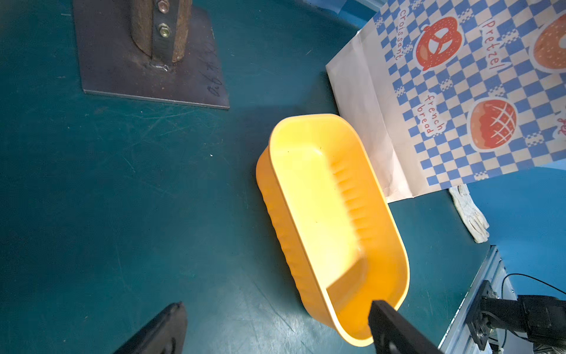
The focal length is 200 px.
- Find the distance between pixel 88,205 and the camera. Answer in cm.
- 16.5 cm
- Check the photo: how much farther is the metal base plate @ 202,77 than pixel 131,210 (cm)?
- 6.4 cm
- Is the camera closer to pixel 230,271 than to the bag @ 460,92? (Y/N)
- Y
- If I'm looking through this camera, how far away is pixel 417,343 (cm)?
- 6.4 cm
- How far back from the lens is pixel 289,169 (cm)?
- 28.1 cm
- Let me check the distance from the bag @ 460,92 to pixel 417,343. Answer in cm.
- 30.5 cm
